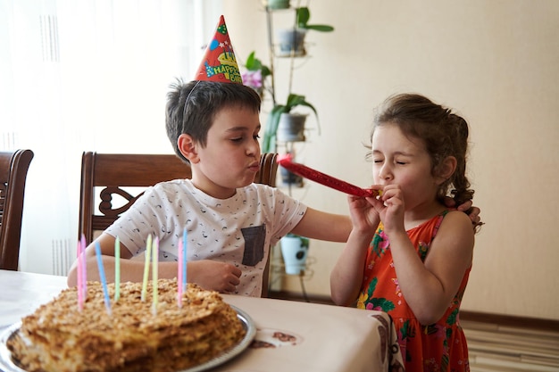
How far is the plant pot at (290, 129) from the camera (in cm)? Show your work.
Edges: (278, 127), (304, 127)
True span ~ 13.1 cm
Span in the image = 304 - 278 = 26 px
Focal length ~ 610 px
Depth = focal length * true span / span in the image = 610 * 13.1 / 26 = 307.3 cm
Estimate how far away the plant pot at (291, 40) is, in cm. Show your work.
Edges: (277, 42), (304, 42)
True span ~ 13.7 cm
Span in the image = 304 - 277 = 27 px
Depth = focal length * true span / span in the image = 610 * 13.7 / 27 = 309.5 cm
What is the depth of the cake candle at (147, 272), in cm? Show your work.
Edges: (149, 234), (143, 301)
True span ~ 8.6 cm
Span in the image = sqrt((149 - 143)**2 + (301 - 234)**2) = 67 px
Depth = focal length * true span / span in the image = 610 * 8.6 / 67 = 78.3 cm
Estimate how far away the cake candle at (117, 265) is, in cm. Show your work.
Edges: (117, 237), (117, 301)
True span ~ 8.0 cm
Span in the image = 301 - 237 = 64 px
Depth = focal length * true span / span in the image = 610 * 8.0 / 64 = 76.2 cm
